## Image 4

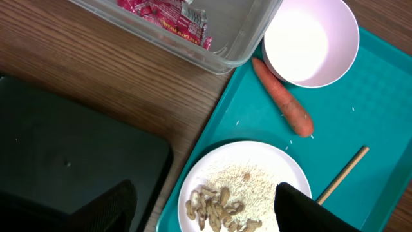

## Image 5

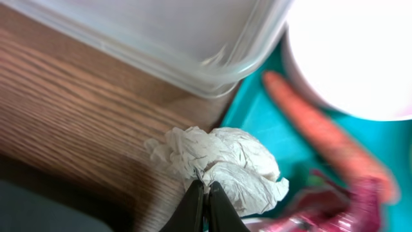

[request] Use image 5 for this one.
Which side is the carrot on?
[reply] right
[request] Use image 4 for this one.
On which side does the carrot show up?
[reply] right
